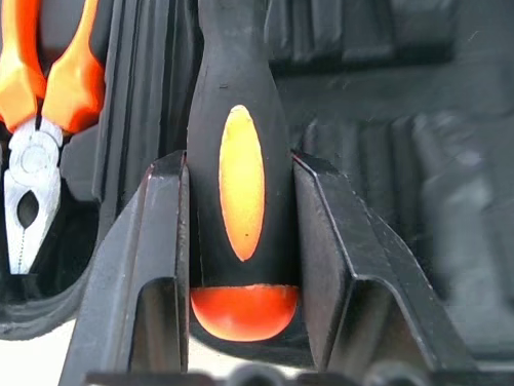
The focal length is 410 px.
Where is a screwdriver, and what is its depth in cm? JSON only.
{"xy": [238, 167], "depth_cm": 7.8}
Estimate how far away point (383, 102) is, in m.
0.12
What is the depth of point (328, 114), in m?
0.12
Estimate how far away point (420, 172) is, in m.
0.10
